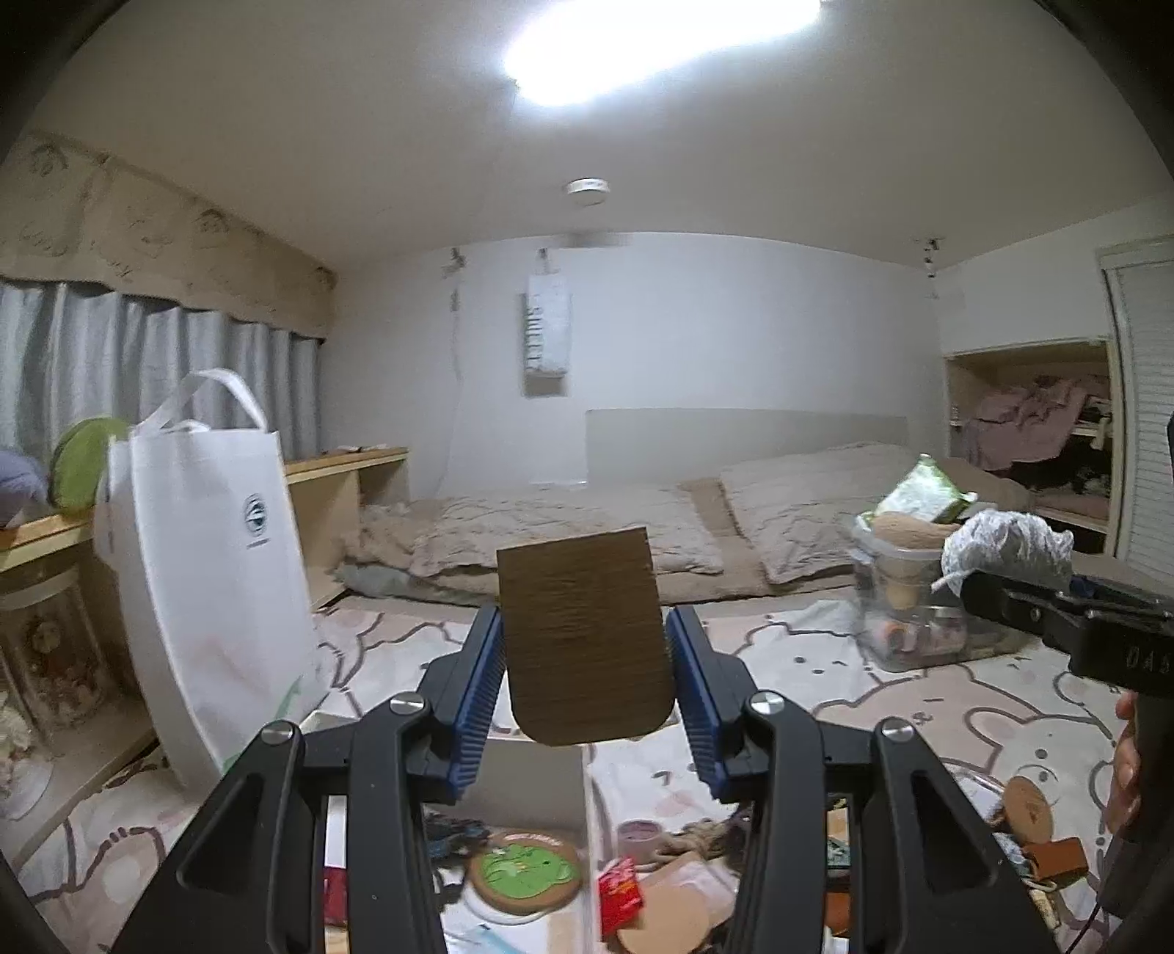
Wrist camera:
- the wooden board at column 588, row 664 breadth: 1.6 inches.
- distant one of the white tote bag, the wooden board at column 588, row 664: The white tote bag.
